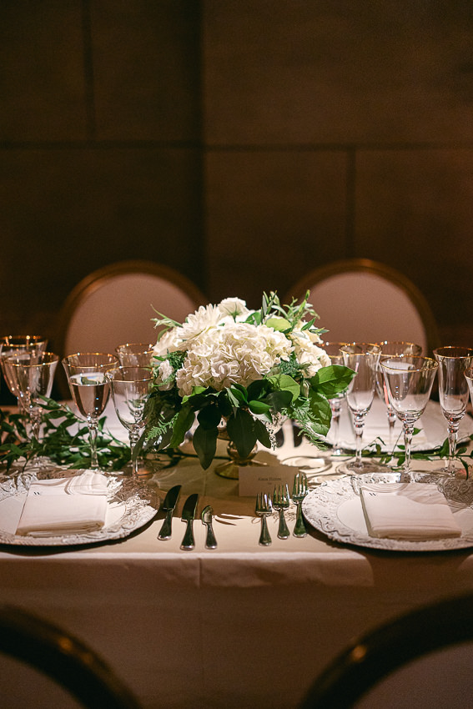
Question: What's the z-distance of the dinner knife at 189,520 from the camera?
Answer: approx. 1.648 m

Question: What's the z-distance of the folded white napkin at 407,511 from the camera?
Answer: approx. 1.620 m

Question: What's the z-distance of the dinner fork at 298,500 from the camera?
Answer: approx. 1.713 m

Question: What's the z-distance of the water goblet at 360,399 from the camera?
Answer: approx. 1.829 m

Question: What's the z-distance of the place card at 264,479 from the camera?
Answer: approx. 1.756 m

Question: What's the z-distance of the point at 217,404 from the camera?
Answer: approx. 1.714 m

